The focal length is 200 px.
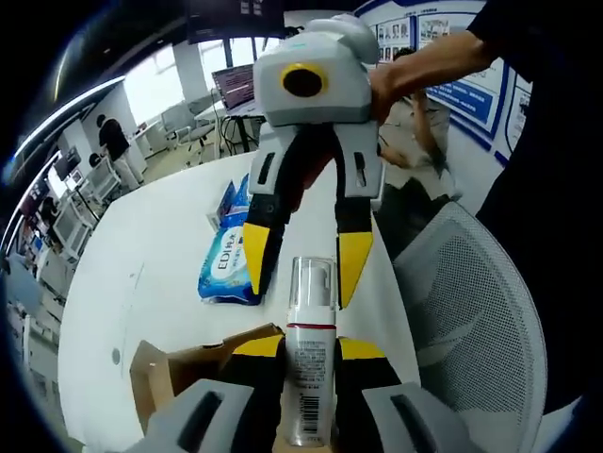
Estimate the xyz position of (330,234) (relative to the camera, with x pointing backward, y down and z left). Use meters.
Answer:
(-0.377, -0.022, -0.038)

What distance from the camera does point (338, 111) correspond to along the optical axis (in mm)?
106

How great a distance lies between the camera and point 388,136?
773mm

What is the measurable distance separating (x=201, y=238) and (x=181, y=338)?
8.79 inches

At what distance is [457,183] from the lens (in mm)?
781

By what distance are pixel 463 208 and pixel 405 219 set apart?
0.60m

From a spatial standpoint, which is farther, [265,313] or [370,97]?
[265,313]

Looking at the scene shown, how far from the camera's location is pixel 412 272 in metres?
0.30

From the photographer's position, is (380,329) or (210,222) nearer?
(380,329)

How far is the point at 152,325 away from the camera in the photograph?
0.28 meters

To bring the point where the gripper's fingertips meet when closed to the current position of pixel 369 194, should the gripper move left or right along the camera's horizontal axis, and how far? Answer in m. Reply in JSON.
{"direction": "right", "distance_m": 0.039}

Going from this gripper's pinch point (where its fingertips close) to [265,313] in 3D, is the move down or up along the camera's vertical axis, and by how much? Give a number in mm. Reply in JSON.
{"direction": "down", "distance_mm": 55}

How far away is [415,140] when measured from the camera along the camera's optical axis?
0.72m

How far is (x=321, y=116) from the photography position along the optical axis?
113mm

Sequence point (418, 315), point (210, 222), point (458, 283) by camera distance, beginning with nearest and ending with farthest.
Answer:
point (458, 283) < point (418, 315) < point (210, 222)

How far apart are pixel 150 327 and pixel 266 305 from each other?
256mm

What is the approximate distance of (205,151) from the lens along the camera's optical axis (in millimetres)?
2416

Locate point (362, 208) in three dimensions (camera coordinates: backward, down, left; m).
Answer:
(-0.115, -0.023, -0.031)

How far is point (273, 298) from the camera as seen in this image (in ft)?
1.01

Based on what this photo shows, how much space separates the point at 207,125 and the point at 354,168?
111.93 inches

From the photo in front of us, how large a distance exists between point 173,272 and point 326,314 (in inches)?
15.15

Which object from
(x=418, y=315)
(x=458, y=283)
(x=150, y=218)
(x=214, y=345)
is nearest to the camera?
(x=214, y=345)

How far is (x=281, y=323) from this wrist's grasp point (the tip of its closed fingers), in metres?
0.18

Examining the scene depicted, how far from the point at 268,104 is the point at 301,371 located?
0.16 meters

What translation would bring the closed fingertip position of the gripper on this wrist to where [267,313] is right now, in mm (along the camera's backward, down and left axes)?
(-168, 55, 65)

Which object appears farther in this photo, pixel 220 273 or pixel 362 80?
pixel 220 273

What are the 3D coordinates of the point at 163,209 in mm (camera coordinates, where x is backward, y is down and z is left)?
(-489, -116, 459)
